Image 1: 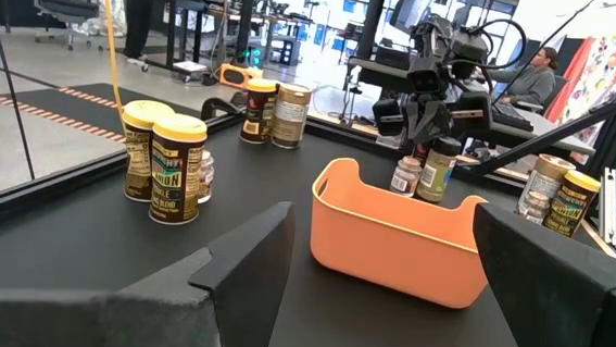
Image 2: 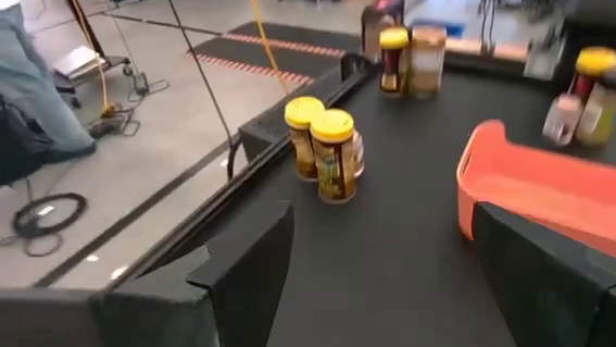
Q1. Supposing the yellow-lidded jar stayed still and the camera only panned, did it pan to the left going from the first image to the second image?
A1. yes

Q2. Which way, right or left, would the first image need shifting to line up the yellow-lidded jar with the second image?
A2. right

